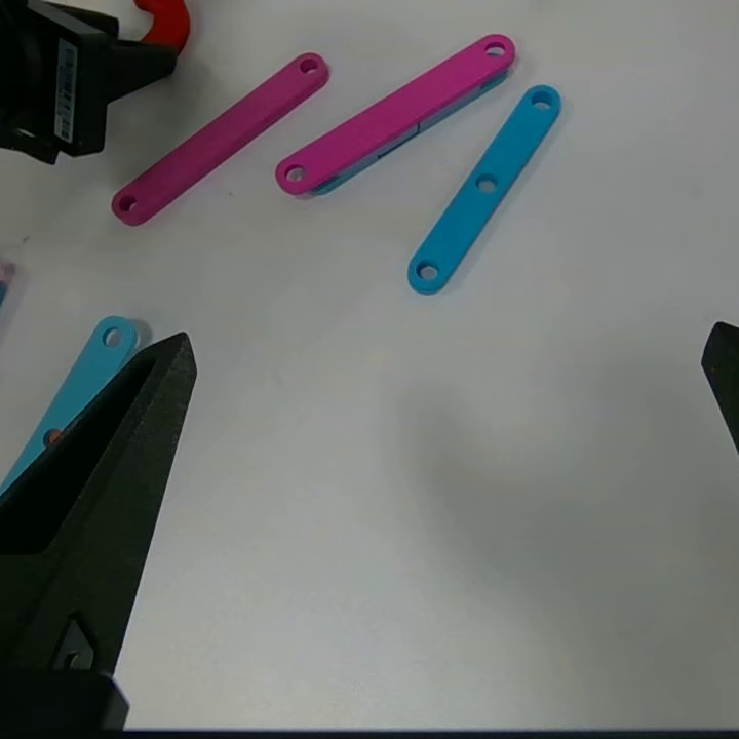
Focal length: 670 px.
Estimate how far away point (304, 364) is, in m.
0.292
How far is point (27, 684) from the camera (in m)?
0.062
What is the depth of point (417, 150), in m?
0.319
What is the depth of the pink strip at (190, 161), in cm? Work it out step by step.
Actual size ~ 12.7 cm
Opposite edges: (118, 217), (324, 60)
Size in the image = sqrt((324 - 118)**2 + (217 - 60)**2) = 259 px
Depth = focal length * actual size / size in the image = 670 * 12.7 / 259 = 32.9 cm
